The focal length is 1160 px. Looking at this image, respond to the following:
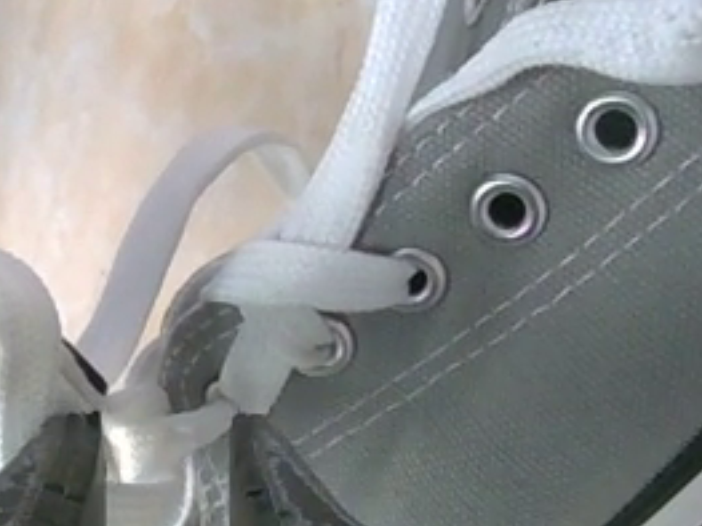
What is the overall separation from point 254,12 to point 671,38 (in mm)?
173

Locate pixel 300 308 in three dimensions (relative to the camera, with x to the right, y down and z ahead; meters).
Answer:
(-0.007, 0.006, 0.155)

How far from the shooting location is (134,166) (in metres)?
0.325

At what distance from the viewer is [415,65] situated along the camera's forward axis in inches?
5.85

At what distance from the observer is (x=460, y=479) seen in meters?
0.161

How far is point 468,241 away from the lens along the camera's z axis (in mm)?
153

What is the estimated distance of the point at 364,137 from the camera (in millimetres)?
148

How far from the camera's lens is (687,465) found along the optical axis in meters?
0.152

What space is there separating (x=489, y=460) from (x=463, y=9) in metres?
0.059

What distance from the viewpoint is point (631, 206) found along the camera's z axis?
0.143 m

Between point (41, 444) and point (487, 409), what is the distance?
0.201ft

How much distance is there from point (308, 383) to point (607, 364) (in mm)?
42

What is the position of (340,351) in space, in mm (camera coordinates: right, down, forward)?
(-2, 12, 161)

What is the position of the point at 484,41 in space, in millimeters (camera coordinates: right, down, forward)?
(16, -28, 149)

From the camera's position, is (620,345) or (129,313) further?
(129,313)

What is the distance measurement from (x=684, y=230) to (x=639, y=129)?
0.013 metres

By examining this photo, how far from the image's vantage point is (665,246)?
0.466 ft

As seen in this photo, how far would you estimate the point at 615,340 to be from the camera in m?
0.147

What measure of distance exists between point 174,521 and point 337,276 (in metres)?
0.054

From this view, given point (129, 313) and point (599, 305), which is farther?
point (129, 313)
